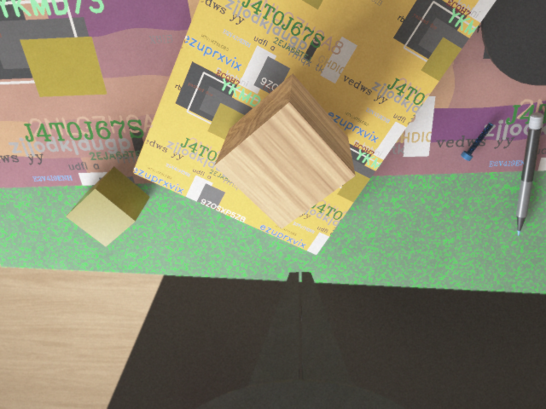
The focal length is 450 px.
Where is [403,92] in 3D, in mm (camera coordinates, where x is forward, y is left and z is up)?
(258, -76, 65)

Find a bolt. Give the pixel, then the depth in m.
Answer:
(476, 143), 0.294 m

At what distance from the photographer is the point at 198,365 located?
71.3 cm

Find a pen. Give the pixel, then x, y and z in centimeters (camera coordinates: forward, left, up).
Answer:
(528, 168), at (29.8, -17.4, 2.5)

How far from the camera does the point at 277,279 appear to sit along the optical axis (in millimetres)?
373

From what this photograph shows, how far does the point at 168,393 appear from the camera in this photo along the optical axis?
26.42 inches

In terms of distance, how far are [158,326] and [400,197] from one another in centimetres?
58.3

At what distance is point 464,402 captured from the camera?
25.82 inches

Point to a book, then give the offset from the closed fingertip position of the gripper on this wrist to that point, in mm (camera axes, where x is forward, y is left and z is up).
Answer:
[332,60], offset (72, -23, 111)

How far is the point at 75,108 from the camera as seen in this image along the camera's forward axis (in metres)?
0.31

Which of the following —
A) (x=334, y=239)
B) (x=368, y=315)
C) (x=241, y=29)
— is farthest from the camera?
(x=368, y=315)

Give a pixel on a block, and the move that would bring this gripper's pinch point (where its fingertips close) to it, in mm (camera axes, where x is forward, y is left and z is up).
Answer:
(287, 153), offset (47, 4, 55)

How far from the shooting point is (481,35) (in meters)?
0.26

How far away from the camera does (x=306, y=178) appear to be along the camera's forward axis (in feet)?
0.77

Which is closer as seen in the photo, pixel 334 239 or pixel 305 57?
pixel 305 57

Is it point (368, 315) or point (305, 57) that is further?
point (368, 315)

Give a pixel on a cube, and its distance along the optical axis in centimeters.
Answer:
[109, 207], 30.6 centimeters

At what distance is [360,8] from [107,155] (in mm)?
197

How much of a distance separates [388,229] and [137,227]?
194 mm

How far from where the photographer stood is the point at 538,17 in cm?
25.3

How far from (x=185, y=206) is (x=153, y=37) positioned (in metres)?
0.12

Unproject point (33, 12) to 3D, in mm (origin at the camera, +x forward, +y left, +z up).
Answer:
(277, 143, 115)
